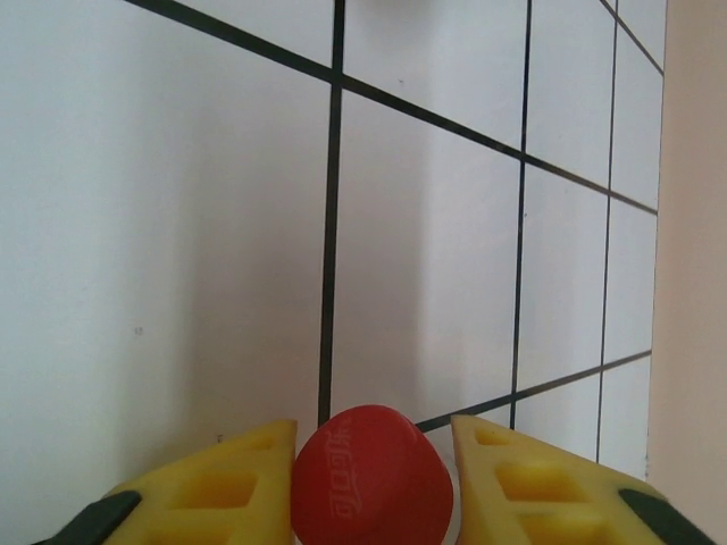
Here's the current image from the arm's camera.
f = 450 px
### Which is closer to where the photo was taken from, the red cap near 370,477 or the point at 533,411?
red cap near 370,477

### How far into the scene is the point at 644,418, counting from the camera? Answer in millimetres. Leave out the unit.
313

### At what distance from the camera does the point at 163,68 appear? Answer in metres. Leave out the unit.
0.087

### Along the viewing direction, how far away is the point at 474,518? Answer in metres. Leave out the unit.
0.060

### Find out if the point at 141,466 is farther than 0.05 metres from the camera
Yes.

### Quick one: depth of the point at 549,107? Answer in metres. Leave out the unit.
0.199

